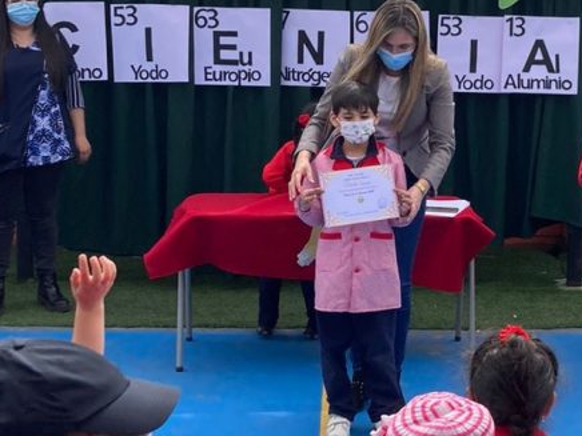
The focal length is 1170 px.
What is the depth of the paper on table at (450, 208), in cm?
510.9
